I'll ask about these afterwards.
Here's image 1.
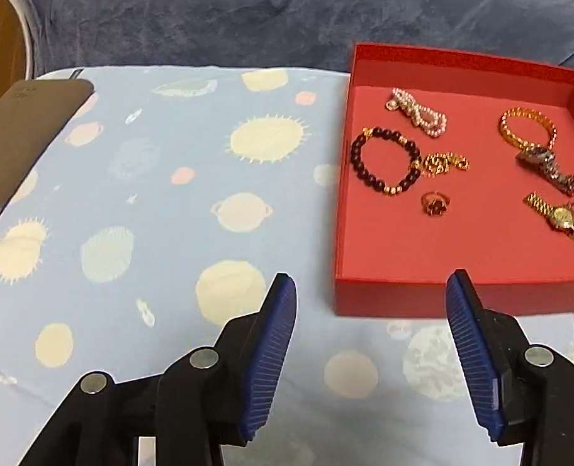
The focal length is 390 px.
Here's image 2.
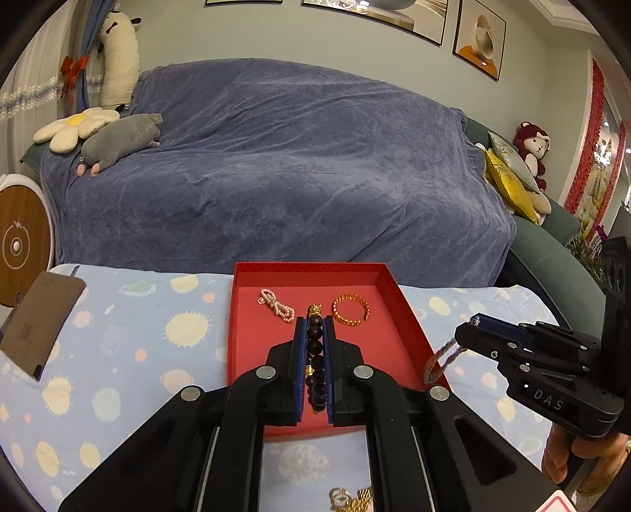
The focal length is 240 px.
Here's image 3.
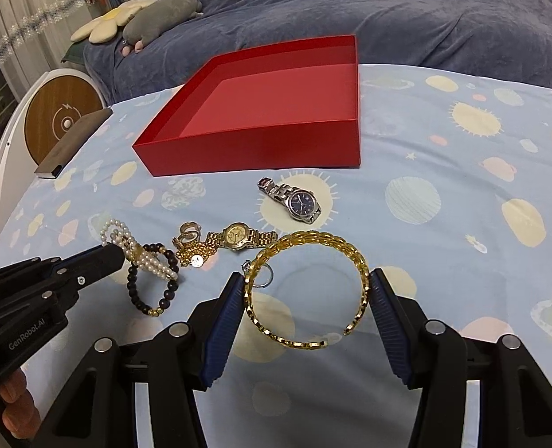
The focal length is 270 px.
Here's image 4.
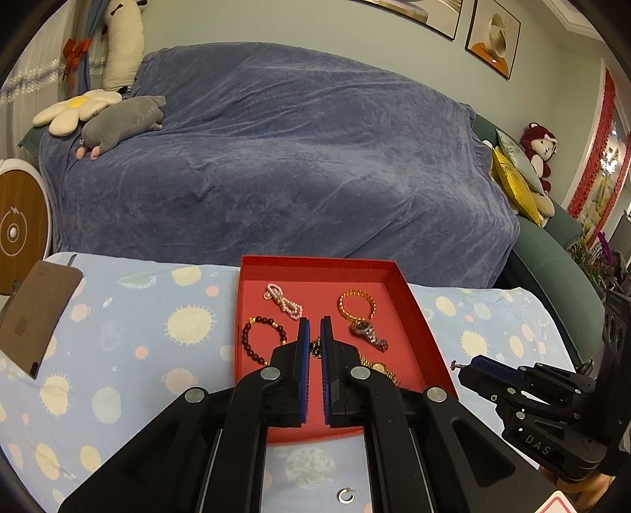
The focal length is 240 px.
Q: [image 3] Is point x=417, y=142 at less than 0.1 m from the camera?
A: No
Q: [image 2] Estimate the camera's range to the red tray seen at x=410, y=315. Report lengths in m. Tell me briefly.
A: 0.318 m, roughly.
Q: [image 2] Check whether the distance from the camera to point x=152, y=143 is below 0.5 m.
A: No
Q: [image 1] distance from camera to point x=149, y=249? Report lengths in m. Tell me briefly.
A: Looks like 0.267 m.
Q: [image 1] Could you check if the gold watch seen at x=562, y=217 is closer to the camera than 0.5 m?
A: Yes
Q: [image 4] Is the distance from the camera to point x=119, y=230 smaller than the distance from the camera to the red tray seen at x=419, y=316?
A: No
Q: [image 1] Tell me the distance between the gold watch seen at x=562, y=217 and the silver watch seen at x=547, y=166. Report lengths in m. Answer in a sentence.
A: I'd say 0.050 m.
